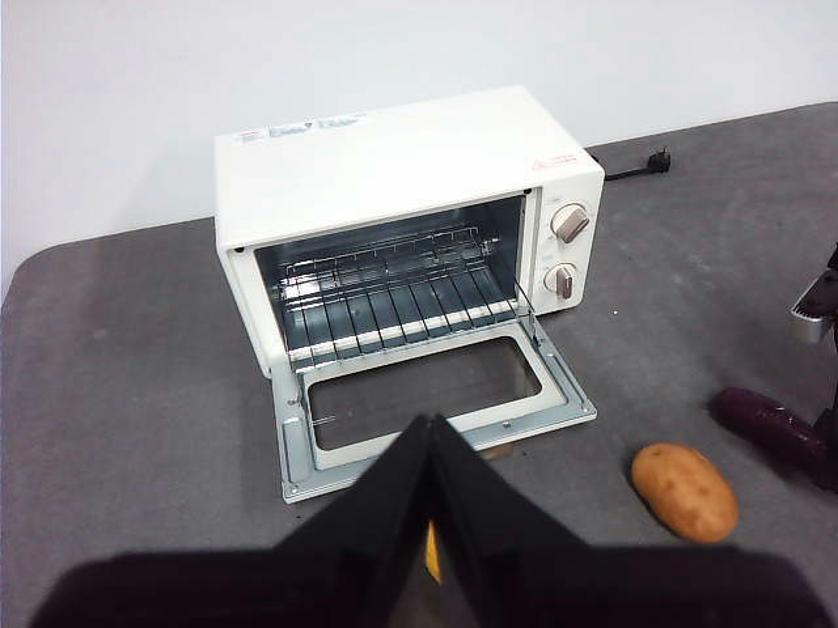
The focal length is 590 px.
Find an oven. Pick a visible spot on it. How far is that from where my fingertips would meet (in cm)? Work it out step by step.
Where the fingertips would meet: pixel (433, 457), depth ≈ 12.3 cm
Oven: pixel (397, 242), depth ≈ 74.0 cm
Ahead = object depth − fingertip depth = 74.0 − 12.3 = 61.7 cm
Right of the fingertips ≈ -4.0 cm
Down from the fingertips ≈ -12.0 cm
Distance = √(ahead² + right² + down²) = √(61.7² + (-4.0)² + (-12.0)²) = 63.0 cm
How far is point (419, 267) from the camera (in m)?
0.725
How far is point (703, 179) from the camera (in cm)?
89.7
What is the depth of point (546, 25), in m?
0.836
